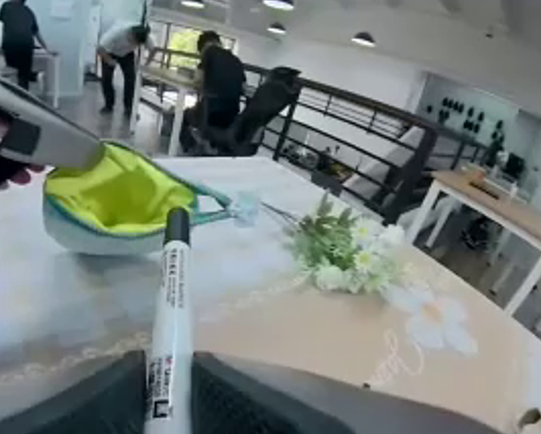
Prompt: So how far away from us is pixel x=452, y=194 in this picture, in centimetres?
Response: 178.6

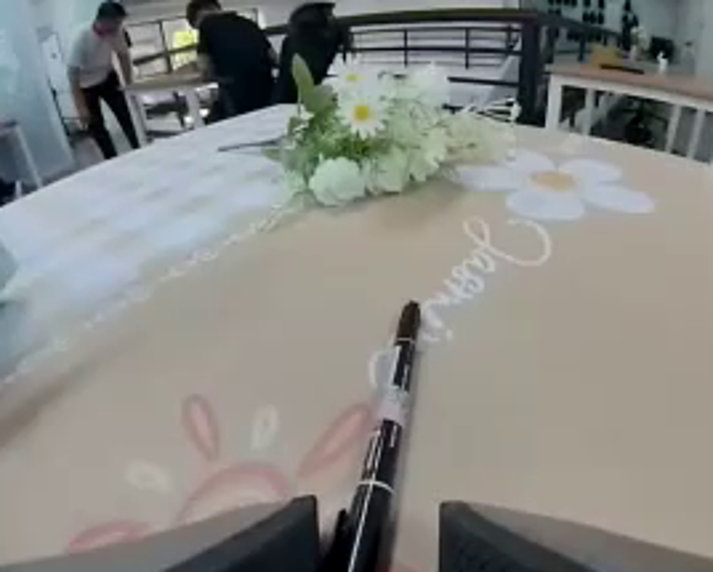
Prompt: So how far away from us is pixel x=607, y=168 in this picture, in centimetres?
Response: 35.1

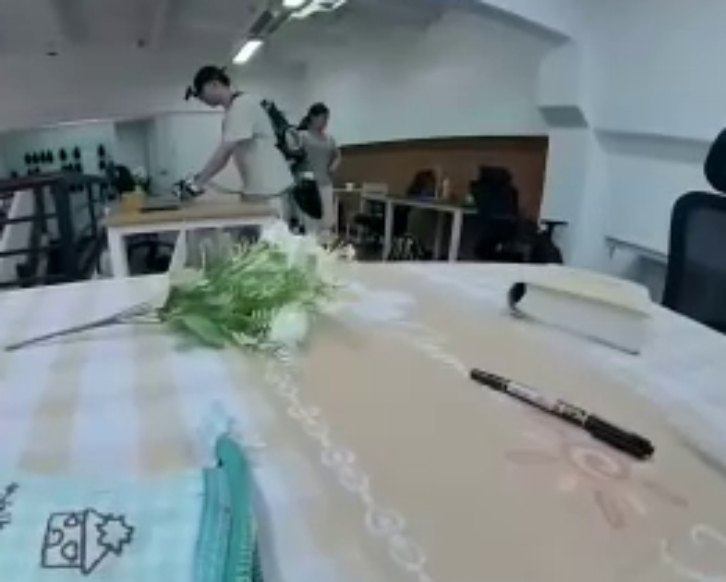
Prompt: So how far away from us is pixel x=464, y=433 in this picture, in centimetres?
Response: 26.6

